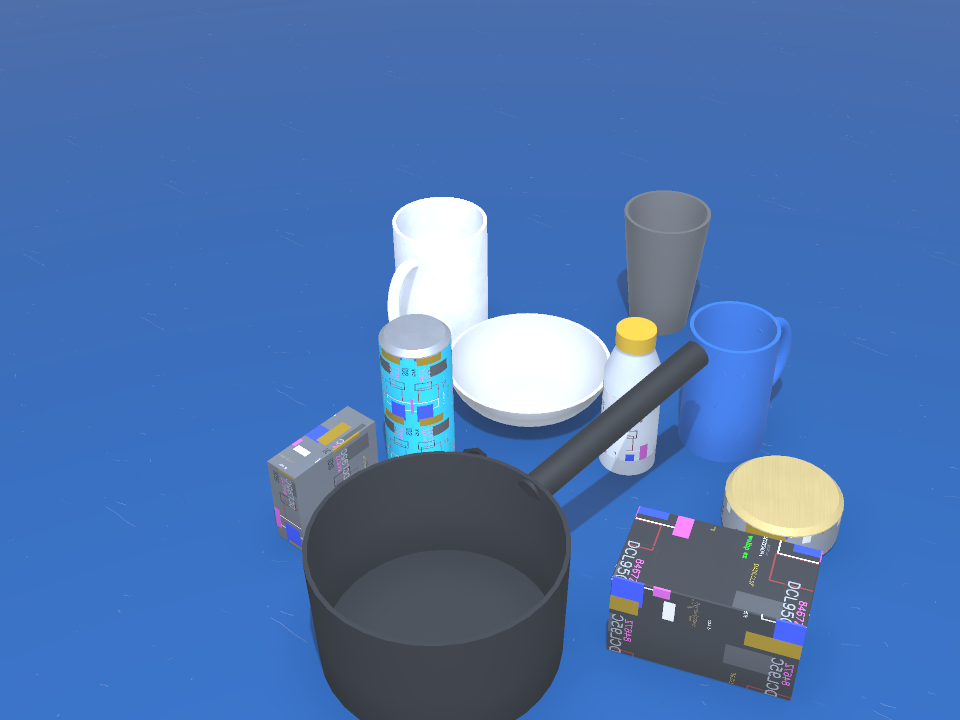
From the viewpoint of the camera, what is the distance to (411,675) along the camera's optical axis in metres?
0.726

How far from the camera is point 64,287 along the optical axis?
1183 millimetres

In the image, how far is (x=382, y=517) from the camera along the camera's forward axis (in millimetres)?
859

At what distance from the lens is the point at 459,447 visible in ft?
3.244

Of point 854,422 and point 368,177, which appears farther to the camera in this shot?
point 368,177

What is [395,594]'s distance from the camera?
859 millimetres

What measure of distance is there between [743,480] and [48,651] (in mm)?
504

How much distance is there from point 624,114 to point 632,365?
2.098 feet

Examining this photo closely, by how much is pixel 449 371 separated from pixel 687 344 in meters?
0.174

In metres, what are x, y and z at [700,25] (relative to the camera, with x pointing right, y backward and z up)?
(0.303, -1.679, 0.459)

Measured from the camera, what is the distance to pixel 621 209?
128.7 cm

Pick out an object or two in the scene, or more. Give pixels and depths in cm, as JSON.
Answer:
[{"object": "can", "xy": [784, 501], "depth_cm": 88.4}]

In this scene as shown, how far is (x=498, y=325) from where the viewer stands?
1064 mm

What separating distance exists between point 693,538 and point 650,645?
0.076 meters

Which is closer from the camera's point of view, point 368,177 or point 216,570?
point 216,570

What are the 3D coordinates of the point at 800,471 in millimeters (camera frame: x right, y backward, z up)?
(238, -909, -83)

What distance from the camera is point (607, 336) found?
110.7cm

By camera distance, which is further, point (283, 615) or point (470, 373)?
point (470, 373)
